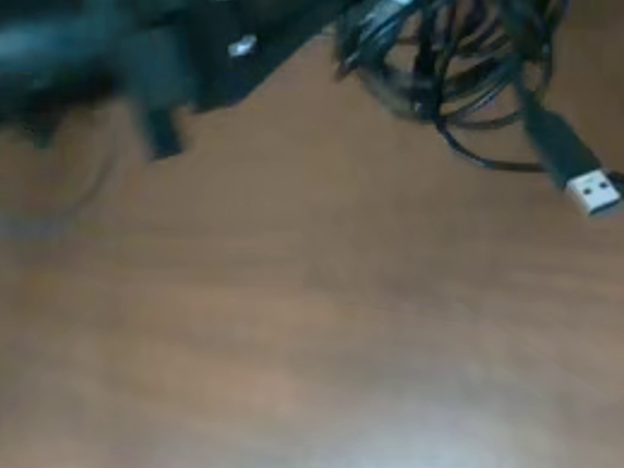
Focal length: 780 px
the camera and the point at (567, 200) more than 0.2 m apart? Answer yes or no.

Yes

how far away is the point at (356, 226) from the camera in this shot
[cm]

43.7 cm

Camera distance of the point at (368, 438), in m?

0.414 m

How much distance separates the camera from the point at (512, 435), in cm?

33.9 cm

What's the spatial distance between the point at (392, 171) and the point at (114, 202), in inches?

13.2 in

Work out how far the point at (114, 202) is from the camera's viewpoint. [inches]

26.9 in

